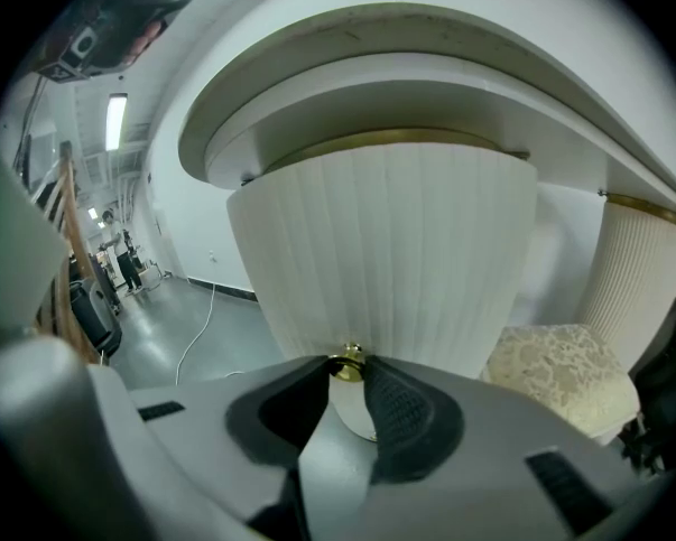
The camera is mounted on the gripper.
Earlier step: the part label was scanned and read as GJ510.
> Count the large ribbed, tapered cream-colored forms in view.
There are two large ribbed, tapered cream-colored forms.
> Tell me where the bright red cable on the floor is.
The cable on the floor is white, not red, and it lies on the left side of the view near the wall.
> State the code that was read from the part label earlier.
The part label was read as GJ510.
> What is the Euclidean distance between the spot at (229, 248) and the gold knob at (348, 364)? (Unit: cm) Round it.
144
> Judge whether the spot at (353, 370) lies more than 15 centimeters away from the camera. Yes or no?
No.
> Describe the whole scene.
A wide-angle view from a gripper shows its dark jaws at a small gold piece in front of pale, ribbed, tapering forms below a curved white surface. A box-like item with a mottled cream pattern sits to the right. On the left, a long room with a smooth gray floor, ceiling lights and a person in the distance stretches away.
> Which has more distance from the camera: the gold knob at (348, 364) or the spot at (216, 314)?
spot at (216, 314)
